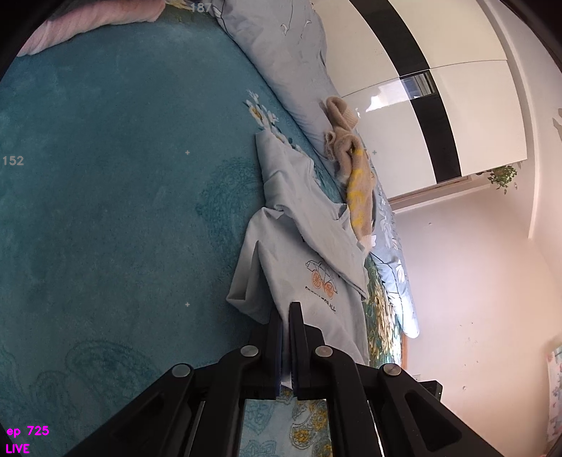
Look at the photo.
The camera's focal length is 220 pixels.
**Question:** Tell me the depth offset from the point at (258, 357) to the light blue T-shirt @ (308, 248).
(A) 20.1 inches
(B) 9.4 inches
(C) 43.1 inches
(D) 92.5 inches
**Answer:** (B)

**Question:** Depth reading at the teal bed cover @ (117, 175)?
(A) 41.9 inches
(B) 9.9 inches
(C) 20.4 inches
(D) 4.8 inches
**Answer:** (D)

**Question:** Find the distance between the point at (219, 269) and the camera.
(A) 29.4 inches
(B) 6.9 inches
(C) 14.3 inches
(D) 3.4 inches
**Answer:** (B)

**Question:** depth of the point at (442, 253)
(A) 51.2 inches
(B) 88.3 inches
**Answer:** (B)

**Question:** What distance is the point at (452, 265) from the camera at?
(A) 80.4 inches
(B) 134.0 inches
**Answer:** (A)

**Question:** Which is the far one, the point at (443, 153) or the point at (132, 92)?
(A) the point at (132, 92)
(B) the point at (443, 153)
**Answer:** (B)

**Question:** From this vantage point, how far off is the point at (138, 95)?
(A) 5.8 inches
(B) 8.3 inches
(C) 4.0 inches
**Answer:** (A)

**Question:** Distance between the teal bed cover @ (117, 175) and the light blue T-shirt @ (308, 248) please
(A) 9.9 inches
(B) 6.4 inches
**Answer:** (A)

